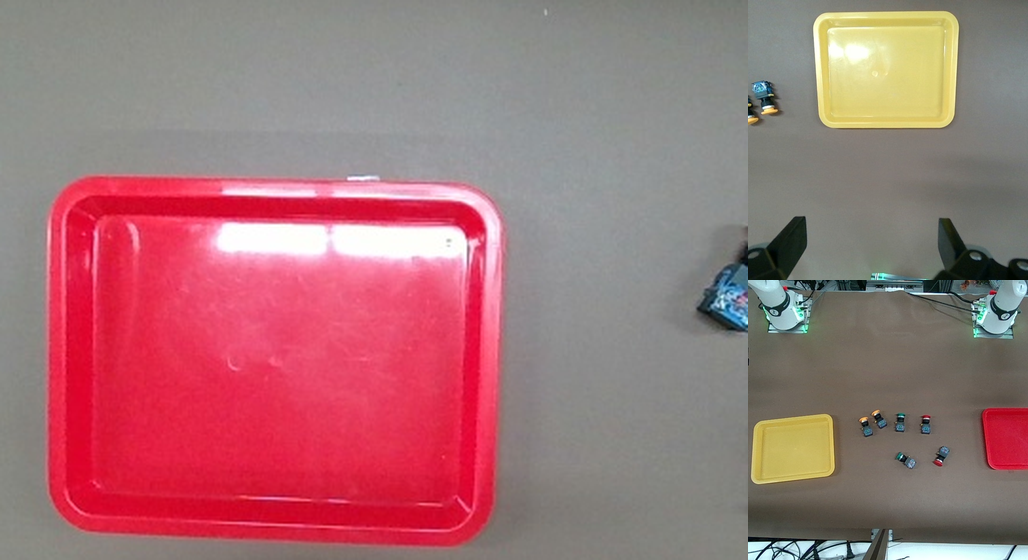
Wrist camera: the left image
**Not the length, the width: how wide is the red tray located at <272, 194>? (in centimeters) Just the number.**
33.1

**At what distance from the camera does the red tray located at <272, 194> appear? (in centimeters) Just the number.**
52.7

